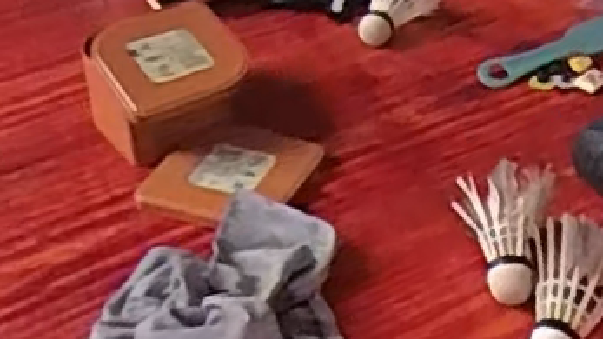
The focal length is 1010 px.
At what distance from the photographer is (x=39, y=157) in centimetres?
74.6

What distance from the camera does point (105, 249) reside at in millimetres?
657

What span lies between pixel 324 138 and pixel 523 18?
0.864 feet

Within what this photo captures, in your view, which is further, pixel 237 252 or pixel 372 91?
pixel 372 91

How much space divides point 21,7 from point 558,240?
58.6cm

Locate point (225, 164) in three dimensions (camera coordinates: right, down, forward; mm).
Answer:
(-52, -4, 706)

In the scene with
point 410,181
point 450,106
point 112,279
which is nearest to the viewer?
point 112,279

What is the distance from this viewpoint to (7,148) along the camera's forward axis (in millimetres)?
755

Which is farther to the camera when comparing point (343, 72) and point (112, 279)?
point (343, 72)

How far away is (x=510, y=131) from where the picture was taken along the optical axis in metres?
0.75

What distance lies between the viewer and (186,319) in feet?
1.80

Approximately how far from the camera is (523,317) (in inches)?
22.98

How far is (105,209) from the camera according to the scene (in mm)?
689

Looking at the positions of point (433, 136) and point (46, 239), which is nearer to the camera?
point (46, 239)

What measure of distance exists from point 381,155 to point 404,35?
16.8 centimetres

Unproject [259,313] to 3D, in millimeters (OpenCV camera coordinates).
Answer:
(-21, 75, 541)

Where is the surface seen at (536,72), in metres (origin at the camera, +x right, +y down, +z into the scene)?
(0.186, -0.077, 0.789)

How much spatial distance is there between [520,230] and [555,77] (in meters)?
0.23

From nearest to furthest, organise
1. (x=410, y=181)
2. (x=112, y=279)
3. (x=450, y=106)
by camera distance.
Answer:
(x=112, y=279), (x=410, y=181), (x=450, y=106)

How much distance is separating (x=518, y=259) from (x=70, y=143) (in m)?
0.35

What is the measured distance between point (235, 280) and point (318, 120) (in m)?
0.20

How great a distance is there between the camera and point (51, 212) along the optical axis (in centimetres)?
69.3

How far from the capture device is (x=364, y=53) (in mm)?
841
